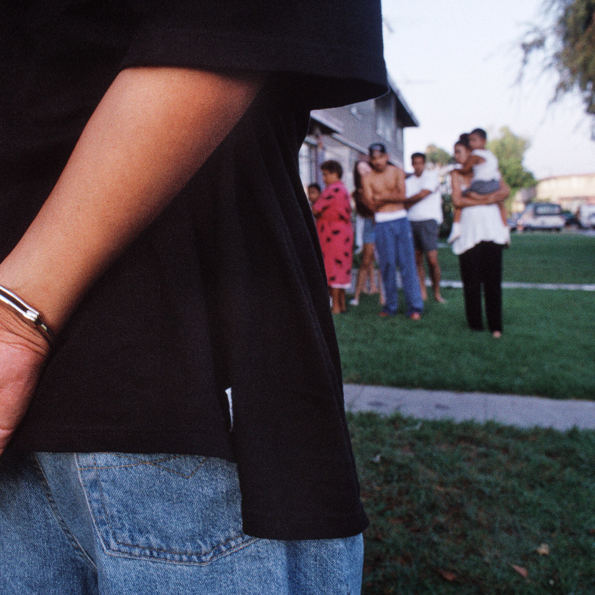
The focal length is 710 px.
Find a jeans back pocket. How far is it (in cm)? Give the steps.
Location: (163, 505)
Edges: (83, 485), (253, 538)
Span in pixels = sqrt((253 - 83)^2 + (538 - 485)^2) = 178 px
Real span: about 17.7 cm
Distance from the camera = focal length * real span / span in pixels = 710 * 17.7 / 178 = 70.6 cm
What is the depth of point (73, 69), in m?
0.721
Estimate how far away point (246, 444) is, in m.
0.695
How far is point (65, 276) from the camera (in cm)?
67.2
